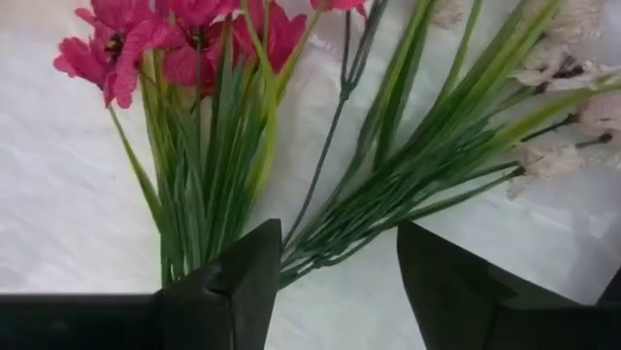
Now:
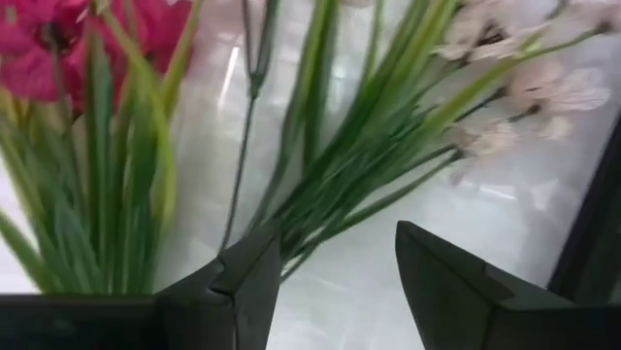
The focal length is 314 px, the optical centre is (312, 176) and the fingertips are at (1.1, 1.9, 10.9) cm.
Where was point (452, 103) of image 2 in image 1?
[522, 123]
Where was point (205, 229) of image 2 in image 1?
[284, 206]
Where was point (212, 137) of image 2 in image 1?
[305, 129]
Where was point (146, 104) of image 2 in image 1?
[262, 94]
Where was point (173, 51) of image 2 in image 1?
[286, 53]
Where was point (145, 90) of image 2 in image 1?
[263, 83]
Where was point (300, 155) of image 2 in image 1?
[374, 154]
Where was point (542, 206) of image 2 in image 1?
[599, 235]
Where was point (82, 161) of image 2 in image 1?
[205, 134]
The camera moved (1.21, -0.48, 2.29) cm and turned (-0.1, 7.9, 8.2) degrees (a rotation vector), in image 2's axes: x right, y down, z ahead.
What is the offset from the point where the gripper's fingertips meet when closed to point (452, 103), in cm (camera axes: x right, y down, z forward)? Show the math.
Same point in image 1: (522, 123)
Lens distortion: small
Corrected for the turn = (522, 123) rotated by (0.1, -7.9, -8.2) degrees = (456, 102)
Parallax in x = 456 - 452 = 4 px, too small to triangulate
Estimated depth ≈ 12.9 cm
Right of the camera = (x - centre x) · depth / focal length = (452 - 312) · 12.9 / 314 = 5.8 cm
Down from the camera = (y - centre y) · depth / focal length = (103 - 176) · 12.9 / 314 = -3.0 cm
Offset = (right, down, depth) - fingertips = (5.8, -3.0, 12.9) - (1.1, 1.9, 10.9) = (4.7, -4.9, 2.0) cm
Between the fingers? no
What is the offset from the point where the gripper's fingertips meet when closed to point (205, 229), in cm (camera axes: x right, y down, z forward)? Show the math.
Same point in image 1: (284, 206)
Lens distortion: small
Corrected for the turn = (284, 206) rotated by (0.1, -7.9, -8.2) degrees = (244, 213)
Parallax in x = 244 - 205 = 39 px
Pixels from centre = 244 - 312 = -68 px
Depth = (focal length · move right - pixels from centre · move ahead) / parallax = (314 · 1.21 - (-68) · 2.29) / 39 = (379.94 - (-155.72)) / 39 = 535.66 / 39 = 13.7 cm
Right of the camera = (x - centre x) · depth / focal length = (205 - 312) · 13.7 / 314 = -4.7 cm
Down from the camera = (y - centre y) · depth / focal length = (229 - 176) · 13.7 / 314 = 2.3 cm
Offset = (right, down, depth) - fingertips = (-4.7, 2.3, 13.7) - (1.1, 1.9, 10.9) = (-5.8, 0.4, 2.8) cm
Between the fingers? no
